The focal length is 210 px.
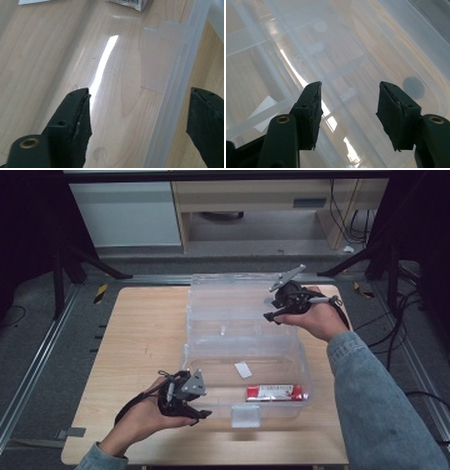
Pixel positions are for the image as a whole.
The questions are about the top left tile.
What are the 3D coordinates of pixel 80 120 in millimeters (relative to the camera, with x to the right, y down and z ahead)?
(-12, 14, 83)

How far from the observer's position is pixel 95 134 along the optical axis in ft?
0.563

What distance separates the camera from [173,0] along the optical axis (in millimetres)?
203

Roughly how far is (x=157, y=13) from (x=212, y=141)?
0.491ft

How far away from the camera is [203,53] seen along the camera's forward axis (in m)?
0.183

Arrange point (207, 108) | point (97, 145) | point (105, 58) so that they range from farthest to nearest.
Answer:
point (105, 58) → point (97, 145) → point (207, 108)

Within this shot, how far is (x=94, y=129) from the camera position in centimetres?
17.3

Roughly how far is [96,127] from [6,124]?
0.257 feet

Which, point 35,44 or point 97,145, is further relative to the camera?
point 35,44

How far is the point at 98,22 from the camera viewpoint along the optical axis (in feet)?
0.668

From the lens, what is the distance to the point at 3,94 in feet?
0.624

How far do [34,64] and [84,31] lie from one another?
0.054m

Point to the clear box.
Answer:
[105, 67]

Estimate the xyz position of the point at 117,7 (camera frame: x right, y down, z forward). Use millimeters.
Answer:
(5, -73, 207)

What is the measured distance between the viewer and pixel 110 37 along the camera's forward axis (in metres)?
0.197

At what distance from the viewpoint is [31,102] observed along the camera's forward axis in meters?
0.185

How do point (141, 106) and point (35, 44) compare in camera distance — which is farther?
point (35, 44)

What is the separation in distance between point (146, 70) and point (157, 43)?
27 millimetres
